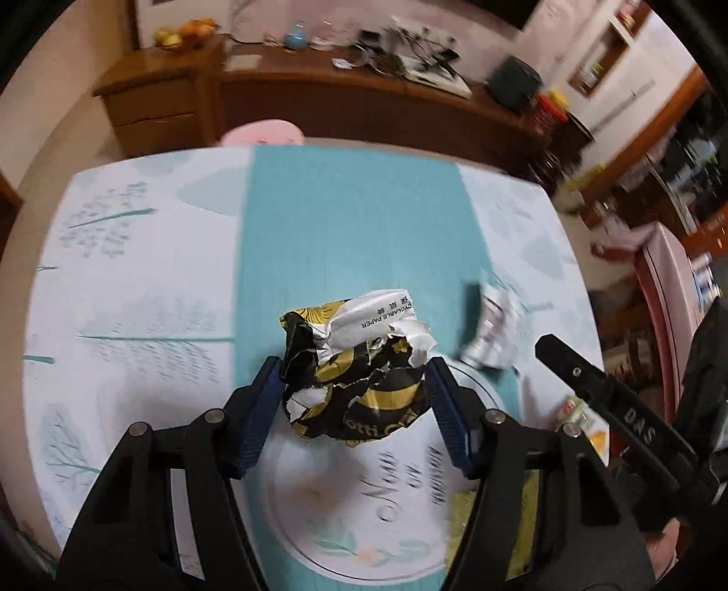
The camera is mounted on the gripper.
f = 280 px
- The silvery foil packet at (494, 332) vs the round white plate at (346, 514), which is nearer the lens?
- The round white plate, I think.
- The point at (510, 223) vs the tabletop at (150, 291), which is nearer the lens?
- The tabletop at (150, 291), I think.
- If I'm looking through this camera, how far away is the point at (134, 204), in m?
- The depth is 0.206 m.
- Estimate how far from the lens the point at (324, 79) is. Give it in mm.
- Roughly 957 mm from the viewpoint.
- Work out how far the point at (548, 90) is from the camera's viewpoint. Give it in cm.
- I'd say 130.8 cm.
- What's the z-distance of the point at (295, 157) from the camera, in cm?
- It's roughly 26.7 cm from the lens.
